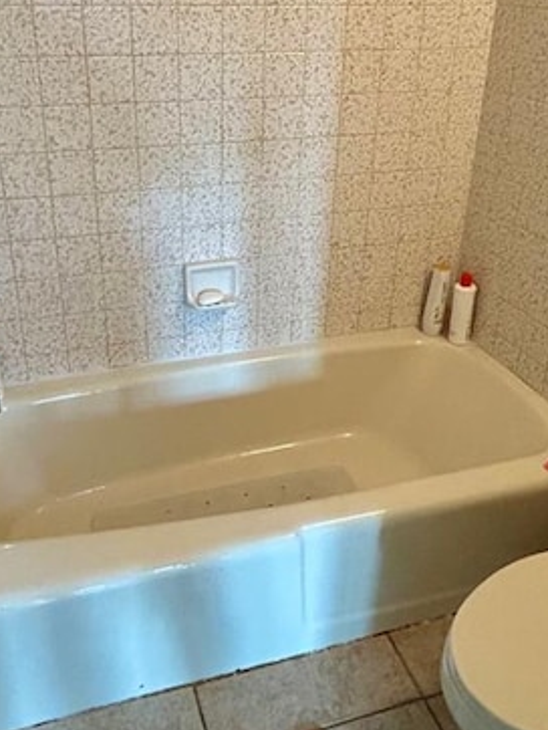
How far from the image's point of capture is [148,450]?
1906 millimetres

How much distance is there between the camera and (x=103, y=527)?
1785mm

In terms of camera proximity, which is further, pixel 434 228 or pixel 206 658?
pixel 434 228

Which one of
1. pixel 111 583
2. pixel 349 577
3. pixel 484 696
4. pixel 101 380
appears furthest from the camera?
pixel 101 380

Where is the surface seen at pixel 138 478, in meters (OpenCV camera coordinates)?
(-0.39, 0.30, 1.91)

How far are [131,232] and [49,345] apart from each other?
0.38 m

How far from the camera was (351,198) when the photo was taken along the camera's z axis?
1.84 m

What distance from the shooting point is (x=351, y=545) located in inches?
57.7

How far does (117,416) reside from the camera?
1.83 metres

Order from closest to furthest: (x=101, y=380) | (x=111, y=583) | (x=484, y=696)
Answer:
(x=484, y=696) → (x=111, y=583) → (x=101, y=380)

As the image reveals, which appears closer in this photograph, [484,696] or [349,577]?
[484,696]

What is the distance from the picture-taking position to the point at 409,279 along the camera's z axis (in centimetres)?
202

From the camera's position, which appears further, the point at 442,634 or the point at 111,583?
the point at 442,634

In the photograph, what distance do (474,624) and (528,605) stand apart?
104 mm

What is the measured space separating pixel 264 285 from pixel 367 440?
0.58 m

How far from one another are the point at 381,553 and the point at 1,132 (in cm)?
127

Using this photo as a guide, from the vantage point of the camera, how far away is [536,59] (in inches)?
62.1

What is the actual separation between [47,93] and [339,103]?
737mm

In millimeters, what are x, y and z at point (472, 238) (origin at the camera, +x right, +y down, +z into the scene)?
(561, -376, 1930)

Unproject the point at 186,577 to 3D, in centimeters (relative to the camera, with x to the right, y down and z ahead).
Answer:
(-17, 39, 134)

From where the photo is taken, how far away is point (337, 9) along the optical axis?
5.16ft

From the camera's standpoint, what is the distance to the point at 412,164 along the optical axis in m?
1.83

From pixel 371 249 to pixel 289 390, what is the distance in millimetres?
478
